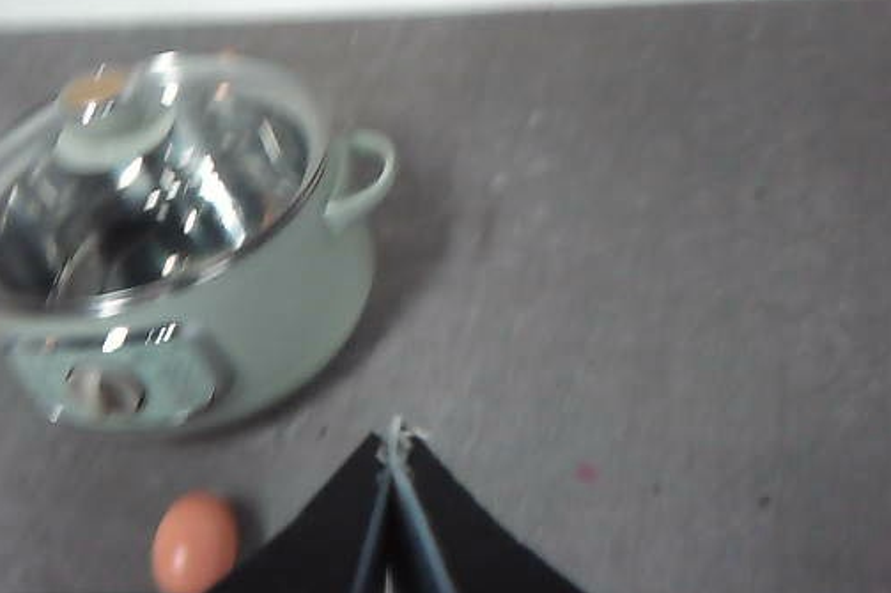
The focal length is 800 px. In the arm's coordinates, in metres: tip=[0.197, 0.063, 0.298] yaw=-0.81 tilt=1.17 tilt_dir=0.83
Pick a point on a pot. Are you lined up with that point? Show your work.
Pot: pixel (174, 291)
Where the gripper would land, going straight down: below the image
Offset right in the image ≈ -0.138 m
Offset up in the image ≈ 0.214 m
Image right, in the arm's axes = (cos(yaw), sin(yaw)) = (cos(-0.81), sin(-0.81)) = (0.689, -0.724)
Image up, in the arm's axes = (-sin(yaw), cos(yaw)) = (0.724, 0.689)
Move = offset right * image right + offset up * image up = -0.138 * (0.689, -0.724) + 0.214 * (0.724, 0.689) = (0.060, 0.247) m
Target = tip + move = (0.197, 0.063) + (0.060, 0.247) = (0.257, 0.310) m
Length of the move = sqrt(0.060^2 + 0.247^2) = 0.254 m
Lined up (within 0.02 m)? 0.254 >= 0.02, so no
